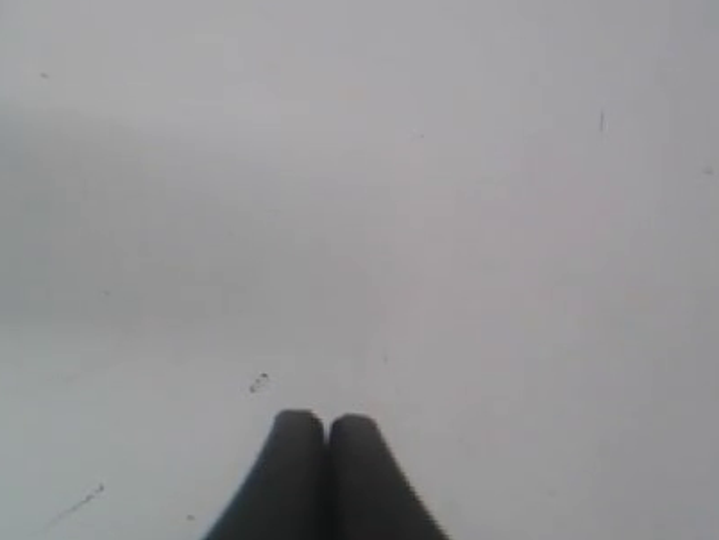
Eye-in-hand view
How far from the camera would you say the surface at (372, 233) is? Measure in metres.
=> 0.326 metres
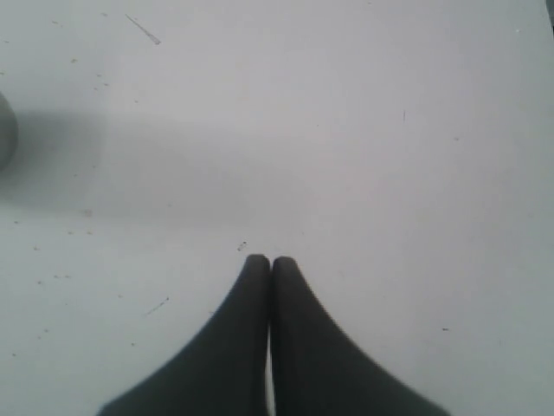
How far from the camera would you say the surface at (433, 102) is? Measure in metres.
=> 0.361 metres
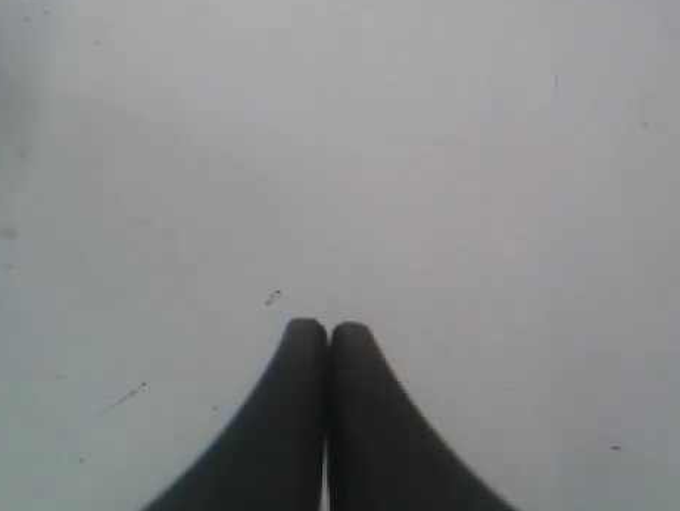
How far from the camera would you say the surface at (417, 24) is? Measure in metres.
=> 0.352 metres
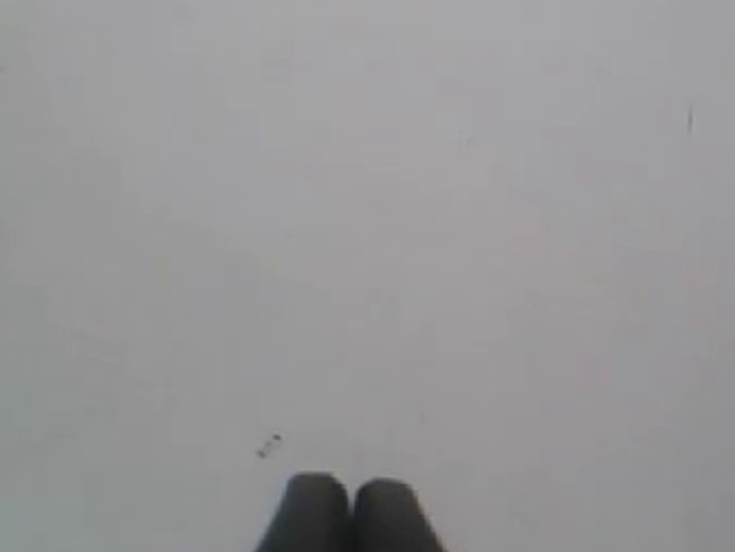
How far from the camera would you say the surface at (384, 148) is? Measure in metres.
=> 0.341 metres
